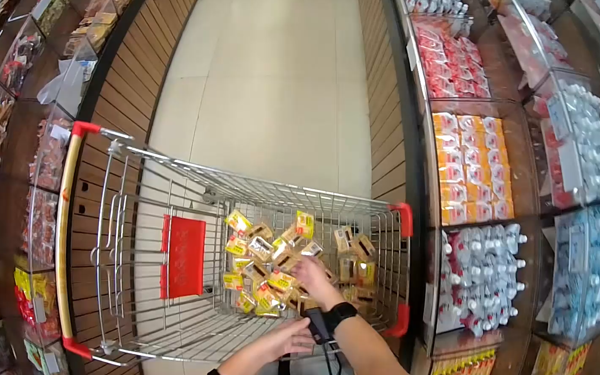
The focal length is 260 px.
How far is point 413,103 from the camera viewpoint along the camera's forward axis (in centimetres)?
72.2

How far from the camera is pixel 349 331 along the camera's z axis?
400 millimetres

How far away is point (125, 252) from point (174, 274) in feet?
2.681

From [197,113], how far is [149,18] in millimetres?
661

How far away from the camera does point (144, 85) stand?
3.886ft

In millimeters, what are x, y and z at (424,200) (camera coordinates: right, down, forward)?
(344, 45, 666)

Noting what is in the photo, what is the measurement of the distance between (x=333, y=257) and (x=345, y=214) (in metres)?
0.146

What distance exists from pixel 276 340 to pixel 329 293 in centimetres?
15.3

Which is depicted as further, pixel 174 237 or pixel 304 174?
pixel 304 174

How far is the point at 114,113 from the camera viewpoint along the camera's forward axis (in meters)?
0.965

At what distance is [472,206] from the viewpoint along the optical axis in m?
0.541

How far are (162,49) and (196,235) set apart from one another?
1.263 metres

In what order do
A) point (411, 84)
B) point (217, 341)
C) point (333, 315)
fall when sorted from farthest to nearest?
point (411, 84) → point (217, 341) → point (333, 315)

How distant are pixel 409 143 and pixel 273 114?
2.904ft

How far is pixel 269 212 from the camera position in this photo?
88.7 centimetres

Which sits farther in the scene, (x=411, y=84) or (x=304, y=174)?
(x=304, y=174)

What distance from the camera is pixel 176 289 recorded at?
58.1 centimetres

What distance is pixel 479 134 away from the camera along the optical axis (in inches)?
22.45

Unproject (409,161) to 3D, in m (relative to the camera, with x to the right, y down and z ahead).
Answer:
(0.335, -0.074, 0.745)

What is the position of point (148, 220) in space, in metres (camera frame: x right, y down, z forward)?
(-0.830, 0.205, 1.254)

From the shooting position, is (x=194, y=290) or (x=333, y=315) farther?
(x=194, y=290)

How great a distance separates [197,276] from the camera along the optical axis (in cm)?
66.3

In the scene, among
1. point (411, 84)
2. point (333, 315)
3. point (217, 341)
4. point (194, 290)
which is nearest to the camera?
point (333, 315)
